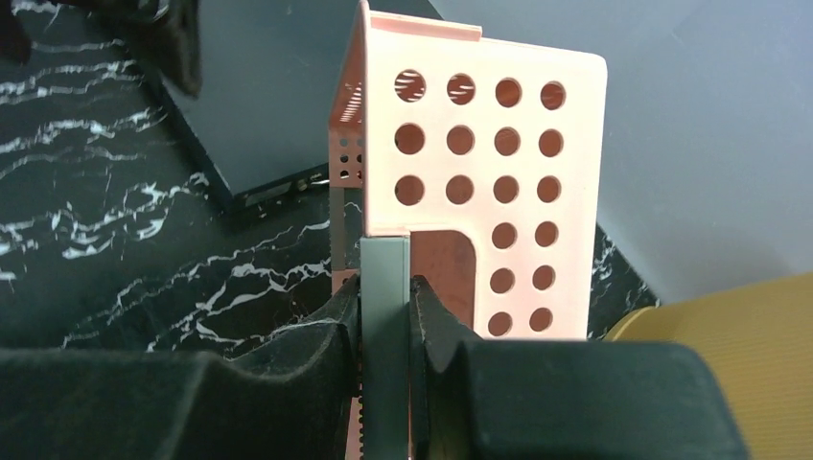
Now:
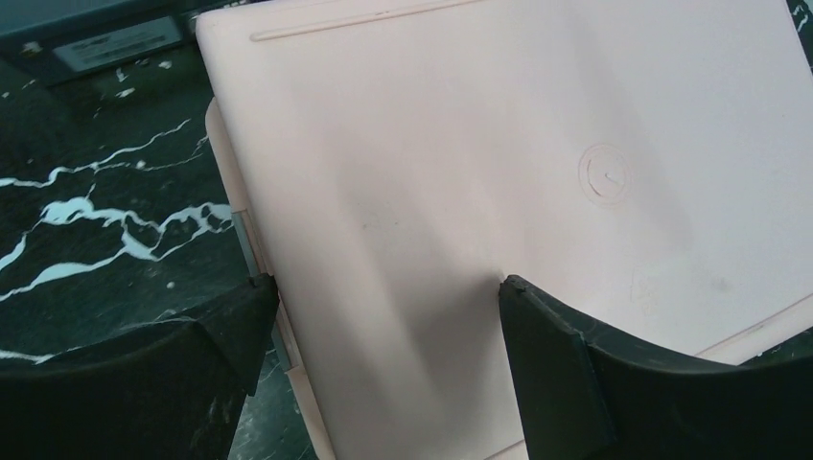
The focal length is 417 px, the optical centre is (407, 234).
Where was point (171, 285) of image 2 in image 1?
[294, 303]
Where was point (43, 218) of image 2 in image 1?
[232, 274]
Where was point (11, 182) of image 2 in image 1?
[216, 258]
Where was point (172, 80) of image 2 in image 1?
[282, 209]
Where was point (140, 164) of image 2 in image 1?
[273, 247]
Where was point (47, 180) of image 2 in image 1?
[232, 256]
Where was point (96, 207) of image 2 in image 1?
[255, 267]
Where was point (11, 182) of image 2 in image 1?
[217, 258]
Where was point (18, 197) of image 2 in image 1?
[221, 265]
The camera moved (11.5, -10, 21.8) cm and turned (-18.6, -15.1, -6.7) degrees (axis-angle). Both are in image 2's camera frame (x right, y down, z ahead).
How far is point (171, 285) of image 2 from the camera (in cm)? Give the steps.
Same point in image 1: (294, 303)
Lens distortion: small
Corrected for the turn = (294, 303) rotated by (18.6, 15.1, 6.7) degrees = (408, 159)
Shift in x = 408 − 171 = 237 px
Pixels from centre = 408 − 407 = 1 px
Depth = (focal length × move right − pixels from centre × move ahead) / shift = (417 × 11.5 − 1 × 21.8) / 237 = (4795.5 − 21.8) / 237 = 4773.7 / 237 = 20.1 cm
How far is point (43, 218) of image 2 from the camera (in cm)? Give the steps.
Same point in image 1: (232, 274)
Lens distortion: small
Corrected for the turn = (232, 274) rotated by (18.6, 15.1, 6.7) degrees = (353, 125)
Shift in x = 353 − 43 = 310 px
Pixels from centre = 353 − 407 = -54 px
Depth = (focal length × move right − pixels from centre × move ahead) / shift = (417 × 11.5 − (-54) × 21.8) / 310 = (4795.5 − (-1177.2)) / 310 = 5972.7 / 310 = 19.3 cm
